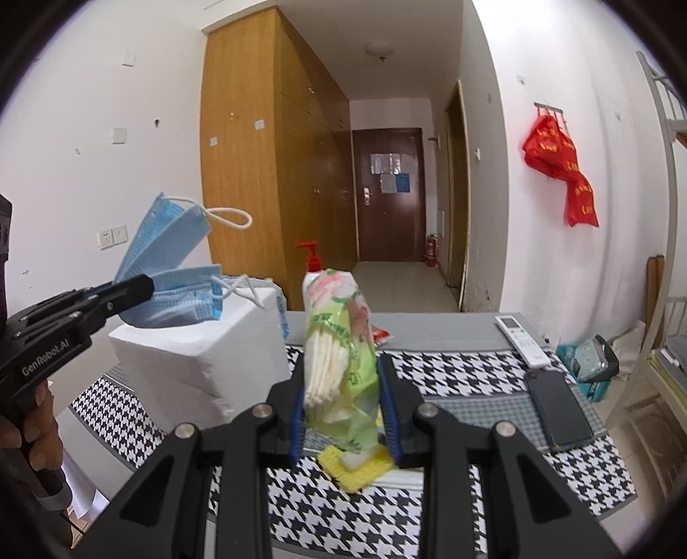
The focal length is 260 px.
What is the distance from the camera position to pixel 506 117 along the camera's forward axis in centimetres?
91.1

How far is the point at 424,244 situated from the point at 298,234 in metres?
2.54

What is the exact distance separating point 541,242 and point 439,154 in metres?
2.30

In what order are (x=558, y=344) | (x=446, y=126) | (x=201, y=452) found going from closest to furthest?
1. (x=201, y=452)
2. (x=558, y=344)
3. (x=446, y=126)

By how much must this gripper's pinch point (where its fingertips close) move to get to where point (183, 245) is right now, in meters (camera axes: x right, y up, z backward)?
(-0.122, 0.072, -0.042)

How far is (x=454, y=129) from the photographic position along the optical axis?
84.36 inches

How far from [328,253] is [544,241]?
185.8 cm

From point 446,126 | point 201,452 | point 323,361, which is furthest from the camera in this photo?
point 446,126

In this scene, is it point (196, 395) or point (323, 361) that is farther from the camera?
point (196, 395)

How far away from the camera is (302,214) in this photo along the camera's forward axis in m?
1.82

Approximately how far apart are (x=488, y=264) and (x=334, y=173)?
1.87m

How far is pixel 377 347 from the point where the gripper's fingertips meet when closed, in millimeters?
368

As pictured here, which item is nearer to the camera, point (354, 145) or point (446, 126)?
point (446, 126)

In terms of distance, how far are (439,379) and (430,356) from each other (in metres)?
0.07

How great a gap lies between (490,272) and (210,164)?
1.93 metres

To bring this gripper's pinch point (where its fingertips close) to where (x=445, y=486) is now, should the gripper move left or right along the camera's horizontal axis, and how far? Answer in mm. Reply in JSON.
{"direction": "right", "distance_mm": 23}

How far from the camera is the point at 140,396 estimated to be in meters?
0.25

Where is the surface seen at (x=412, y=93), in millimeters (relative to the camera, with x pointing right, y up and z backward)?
(974, 2805, -2848)

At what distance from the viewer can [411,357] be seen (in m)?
0.45

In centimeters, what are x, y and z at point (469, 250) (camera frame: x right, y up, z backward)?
(100.4, 33.8, -191.2)

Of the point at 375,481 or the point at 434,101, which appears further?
the point at 434,101

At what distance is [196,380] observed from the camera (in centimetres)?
20.8

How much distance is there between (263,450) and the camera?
6.4 centimetres

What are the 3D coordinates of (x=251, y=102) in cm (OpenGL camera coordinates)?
(-56.8, 116.2, -123.3)

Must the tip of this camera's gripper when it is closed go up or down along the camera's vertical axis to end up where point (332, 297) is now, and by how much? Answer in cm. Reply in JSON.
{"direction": "up", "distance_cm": 3.4}

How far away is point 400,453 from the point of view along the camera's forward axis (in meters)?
0.07

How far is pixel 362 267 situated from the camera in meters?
3.78
